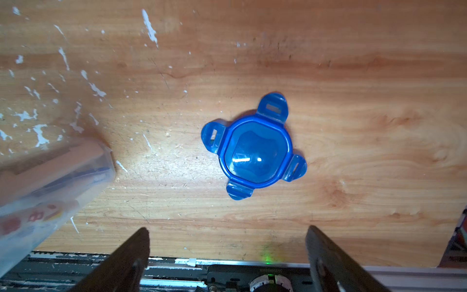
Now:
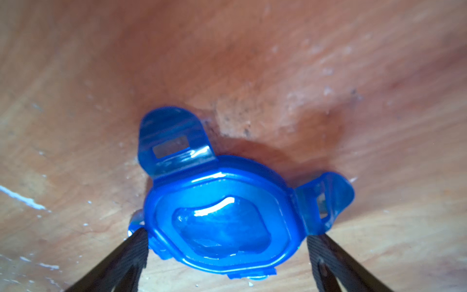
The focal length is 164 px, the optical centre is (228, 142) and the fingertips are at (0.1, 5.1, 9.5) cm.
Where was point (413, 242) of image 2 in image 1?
[326, 159]
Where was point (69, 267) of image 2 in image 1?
[114, 99]
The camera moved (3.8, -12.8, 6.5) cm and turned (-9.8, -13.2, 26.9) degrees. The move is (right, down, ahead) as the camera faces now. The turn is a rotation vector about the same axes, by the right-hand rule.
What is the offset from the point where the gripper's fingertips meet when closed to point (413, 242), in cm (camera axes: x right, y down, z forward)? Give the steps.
In image 1: (326, 159)
Lens distortion: small
Without the rotation = (326, 159) rotated by (9.8, 13.2, -26.9) degrees = (378, 66)
Shift in y = 66 - 242 = -176 px
Pixels from centre = 66 - 142 = -76 px
Depth = (focal length · move down - pixels from centre · move ahead) / shift = (164 · (-12.8) - (-76) · 6.5) / (-176) = (-2099.2 - (-494)) / (-176) = -1605.2 / (-176) = 9.1 cm
Right of the camera ≈ 10.3 cm
Down from the camera ≈ 5.3 cm
From the fingertips = (right, down, depth) - fingertips = (10.3, 5.3, 9.1) - (0.1, 5.1, 9.5) = (10.2, 0.2, -0.4) cm
Between the fingers? no
